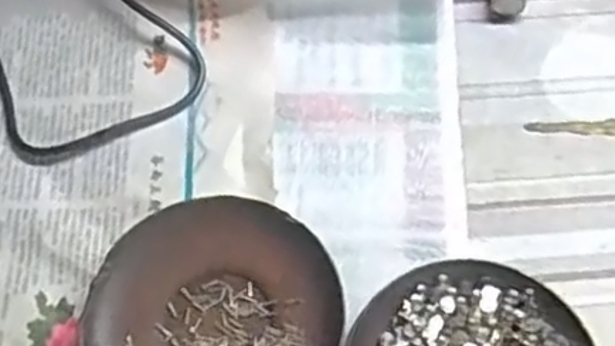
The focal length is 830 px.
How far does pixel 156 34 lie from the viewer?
470 mm

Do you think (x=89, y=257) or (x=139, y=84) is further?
(x=139, y=84)

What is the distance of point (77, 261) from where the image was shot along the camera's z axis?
1.361 feet

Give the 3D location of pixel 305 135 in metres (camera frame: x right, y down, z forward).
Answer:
(-0.001, -0.020, 0.441)

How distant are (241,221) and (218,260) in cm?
2.1

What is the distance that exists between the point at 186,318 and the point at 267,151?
0.313 feet

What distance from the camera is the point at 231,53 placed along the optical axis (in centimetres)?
46.5

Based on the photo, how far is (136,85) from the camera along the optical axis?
45.9cm

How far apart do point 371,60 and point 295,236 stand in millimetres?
118

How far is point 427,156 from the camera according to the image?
1.408 ft

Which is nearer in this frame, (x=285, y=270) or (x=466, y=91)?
(x=285, y=270)

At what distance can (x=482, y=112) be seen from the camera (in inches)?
17.49

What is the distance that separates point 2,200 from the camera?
0.431 metres

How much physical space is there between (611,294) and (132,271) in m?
0.231

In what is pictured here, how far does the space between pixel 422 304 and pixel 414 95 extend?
0.121 m

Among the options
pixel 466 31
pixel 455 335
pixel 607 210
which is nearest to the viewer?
pixel 455 335

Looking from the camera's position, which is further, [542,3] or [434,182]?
[542,3]

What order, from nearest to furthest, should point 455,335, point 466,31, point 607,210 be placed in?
point 455,335 < point 607,210 < point 466,31

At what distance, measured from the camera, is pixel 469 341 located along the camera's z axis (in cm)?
37.7

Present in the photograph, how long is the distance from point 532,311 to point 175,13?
25.4cm

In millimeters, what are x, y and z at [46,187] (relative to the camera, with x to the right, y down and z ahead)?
(-134, 8, 433)

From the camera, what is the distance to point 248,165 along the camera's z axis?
0.433m

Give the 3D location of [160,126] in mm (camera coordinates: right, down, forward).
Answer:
(-78, -25, 448)
